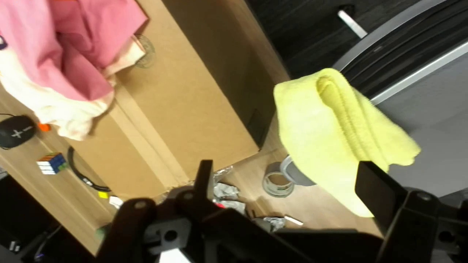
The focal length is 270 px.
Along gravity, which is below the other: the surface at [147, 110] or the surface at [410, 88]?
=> The surface at [147, 110]
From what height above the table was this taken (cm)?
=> 62.6 cm
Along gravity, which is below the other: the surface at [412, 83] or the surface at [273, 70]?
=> The surface at [273, 70]
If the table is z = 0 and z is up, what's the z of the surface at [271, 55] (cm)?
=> 0.0 cm
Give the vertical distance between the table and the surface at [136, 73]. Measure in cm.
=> 26.8 cm
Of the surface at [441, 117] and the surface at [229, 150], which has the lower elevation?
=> The surface at [229, 150]
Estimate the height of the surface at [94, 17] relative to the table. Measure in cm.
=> 29.7 cm
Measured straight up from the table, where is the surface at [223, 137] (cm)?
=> 26.8 cm
